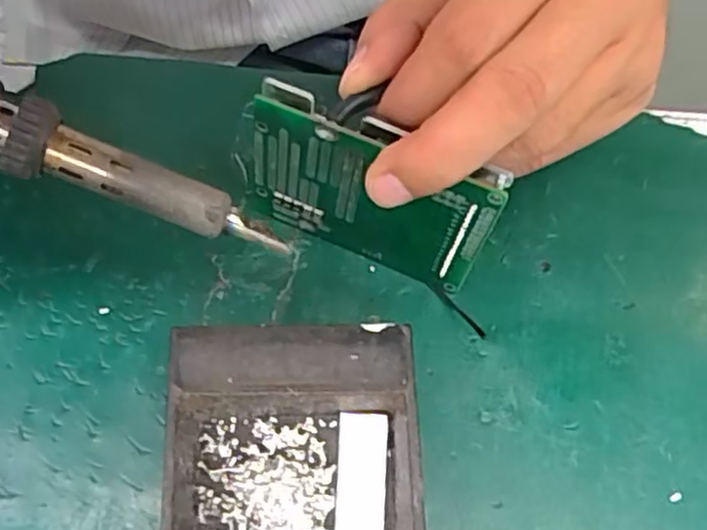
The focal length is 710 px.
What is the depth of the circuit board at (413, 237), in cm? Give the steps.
Edges: (248, 111), (500, 217)
True span: about 9.1 cm
Apparent span = sqrt((500 - 248)^2 + (217 - 111)^2) = 273 px
Depth = focal length * true span / apparent span = 710 * 9.1 / 273 = 23.7 cm
